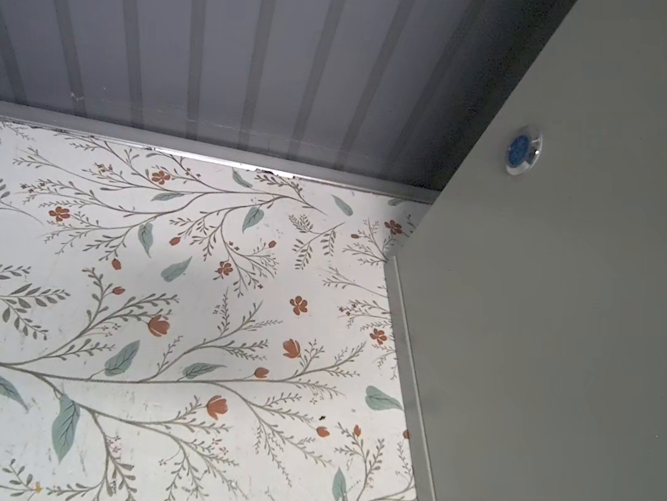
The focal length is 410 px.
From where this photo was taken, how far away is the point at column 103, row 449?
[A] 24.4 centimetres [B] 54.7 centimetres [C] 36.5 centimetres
A

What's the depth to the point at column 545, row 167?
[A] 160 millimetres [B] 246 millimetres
B

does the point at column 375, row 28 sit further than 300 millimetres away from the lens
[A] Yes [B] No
A

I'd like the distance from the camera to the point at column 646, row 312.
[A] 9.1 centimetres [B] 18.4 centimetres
B

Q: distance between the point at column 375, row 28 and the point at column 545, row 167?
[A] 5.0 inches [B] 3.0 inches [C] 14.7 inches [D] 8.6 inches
D

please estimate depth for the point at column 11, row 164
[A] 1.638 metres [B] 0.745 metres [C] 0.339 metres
C

